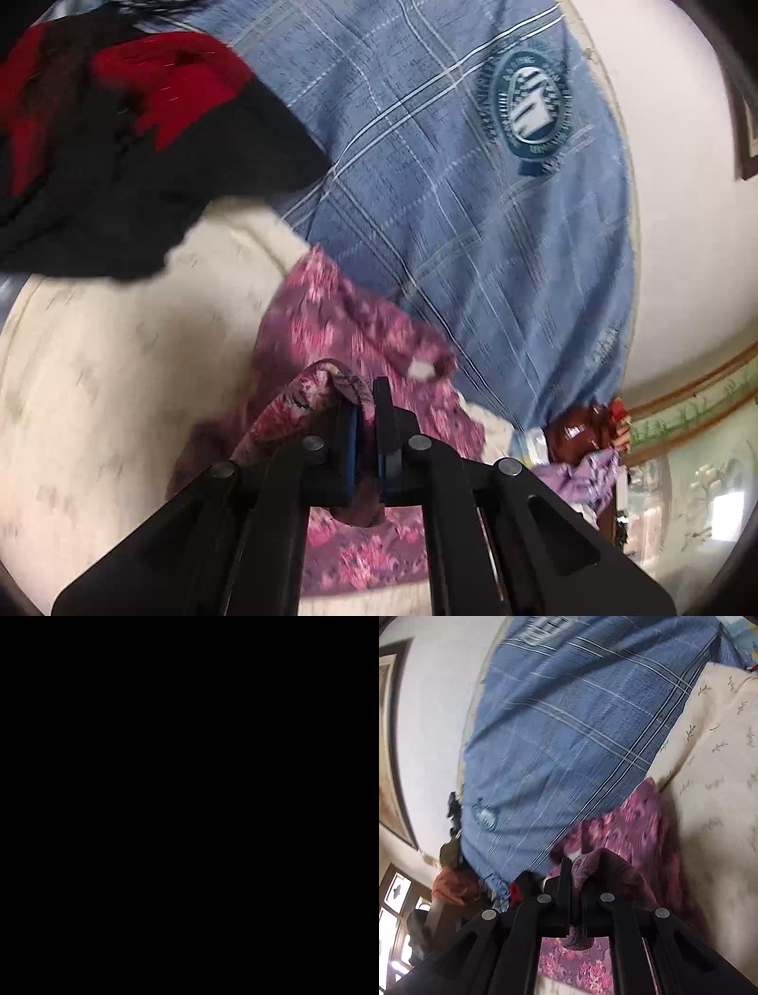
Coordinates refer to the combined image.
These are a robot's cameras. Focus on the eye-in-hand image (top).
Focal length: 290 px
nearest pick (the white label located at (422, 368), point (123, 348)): Point (123, 348).
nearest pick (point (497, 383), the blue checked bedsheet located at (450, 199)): The blue checked bedsheet located at (450, 199).
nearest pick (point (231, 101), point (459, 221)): Point (231, 101).
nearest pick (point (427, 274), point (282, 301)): Point (282, 301).
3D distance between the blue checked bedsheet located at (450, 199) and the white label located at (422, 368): 0.191 metres.
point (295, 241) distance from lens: 0.255 metres.
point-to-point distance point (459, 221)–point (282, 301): 0.195 metres.
